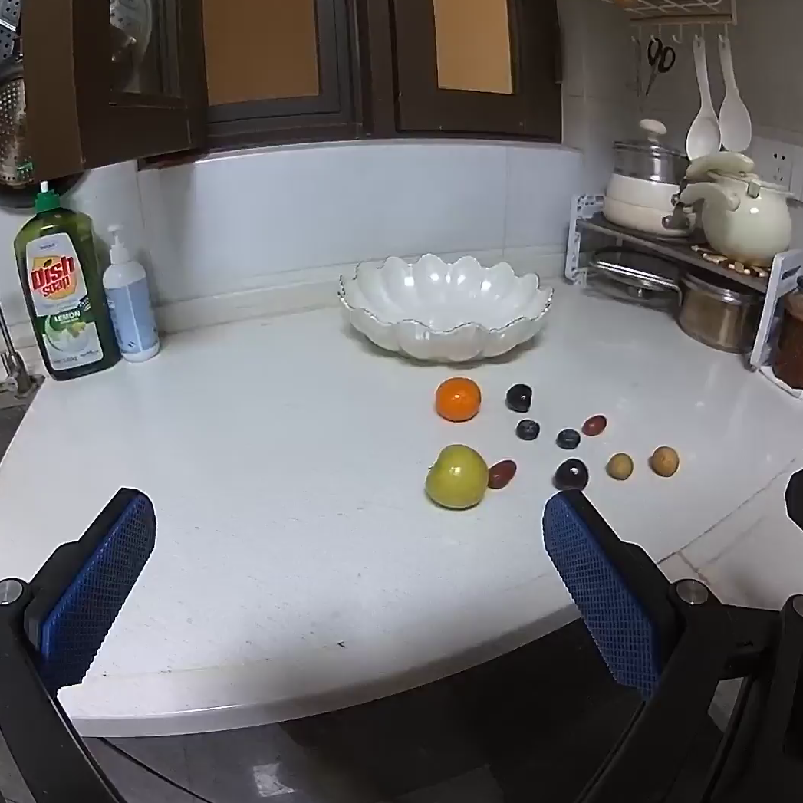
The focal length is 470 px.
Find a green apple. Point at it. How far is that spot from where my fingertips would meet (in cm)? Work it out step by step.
Where the fingertips would meet: at (348, 480), depth ~ 13.1 cm
Green apple: at (456, 477), depth ~ 32.8 cm
Ahead = object depth - fingertip depth = 32.8 - 13.1 = 19.7 cm
Right of the fingertips ~ 7.8 cm
Down from the fingertips ~ 5.2 cm
Distance = sqrt(ahead**2 + right**2 + down**2) = sqrt(19.7**2 + 7.8**2 + 5.2**2) = 21.8 cm
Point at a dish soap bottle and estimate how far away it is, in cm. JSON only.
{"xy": [64, 289], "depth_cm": 51.3}
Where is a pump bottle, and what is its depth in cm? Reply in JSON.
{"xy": [129, 305], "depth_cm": 56.3}
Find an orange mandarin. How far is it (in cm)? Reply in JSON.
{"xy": [459, 398], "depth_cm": 43.8}
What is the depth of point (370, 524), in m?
0.336
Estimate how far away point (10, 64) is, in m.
0.421
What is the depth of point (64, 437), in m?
0.445
